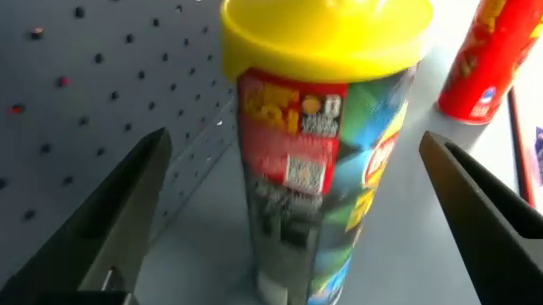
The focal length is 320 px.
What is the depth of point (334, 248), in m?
0.16
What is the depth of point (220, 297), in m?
0.23
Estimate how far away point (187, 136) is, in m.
0.28
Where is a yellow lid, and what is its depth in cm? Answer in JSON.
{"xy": [323, 27], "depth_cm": 9.0}
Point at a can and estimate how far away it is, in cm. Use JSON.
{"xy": [520, 1], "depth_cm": 28.0}
